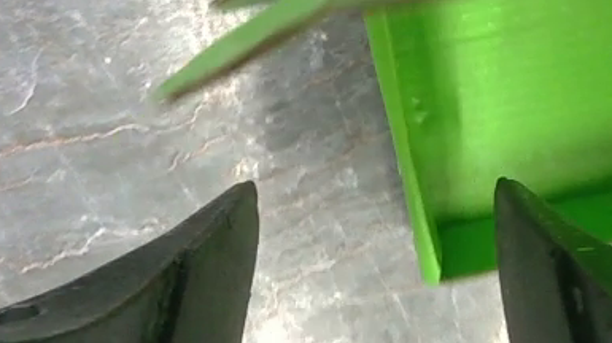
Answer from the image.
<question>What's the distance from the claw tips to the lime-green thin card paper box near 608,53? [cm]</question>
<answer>It's 7.7 centimeters.</answer>
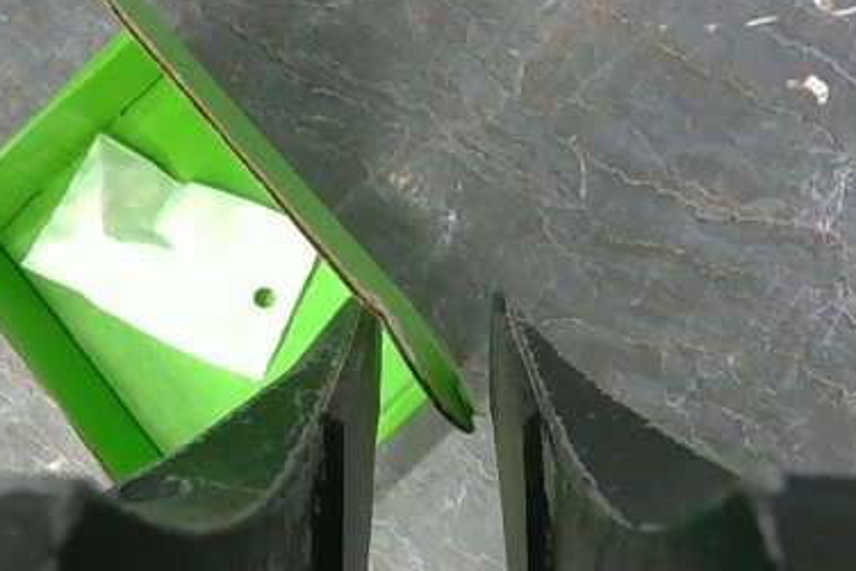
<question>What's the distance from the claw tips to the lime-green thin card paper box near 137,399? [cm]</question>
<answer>It's 13.3 centimeters.</answer>
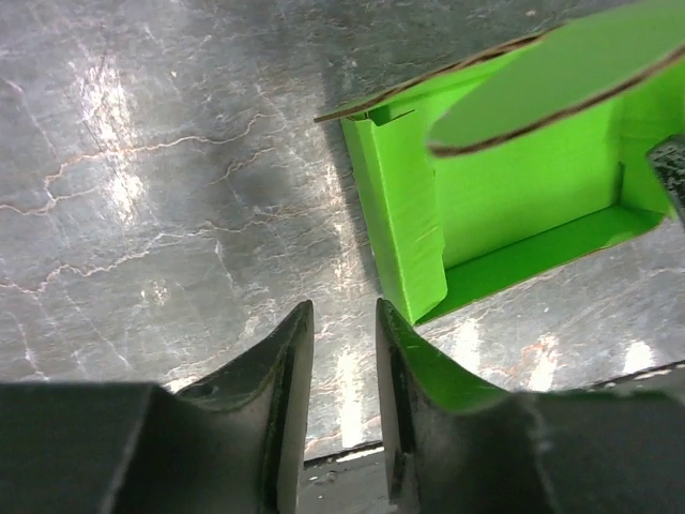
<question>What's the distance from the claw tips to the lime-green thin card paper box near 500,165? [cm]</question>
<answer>It's 9.0 centimeters.</answer>
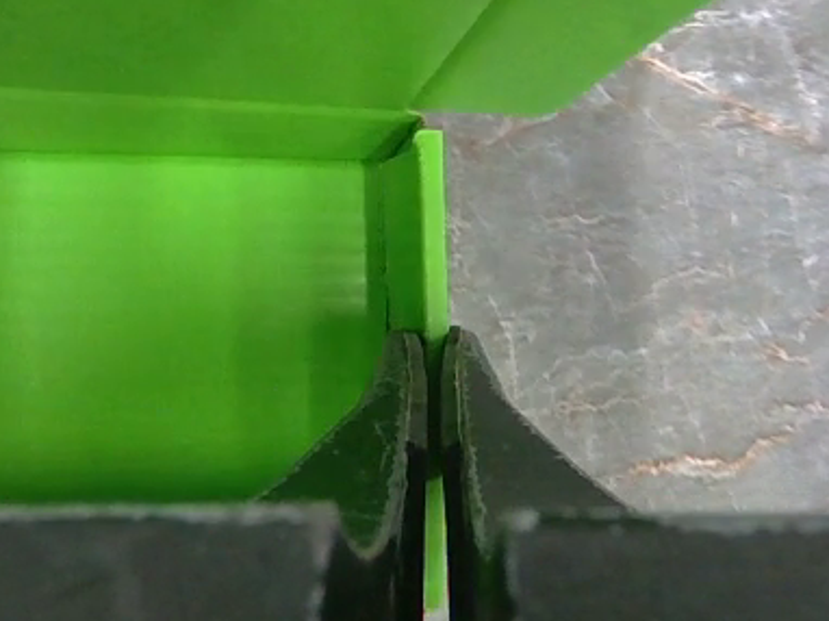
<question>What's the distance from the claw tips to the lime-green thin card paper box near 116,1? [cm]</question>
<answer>It's 7.9 centimeters.</answer>
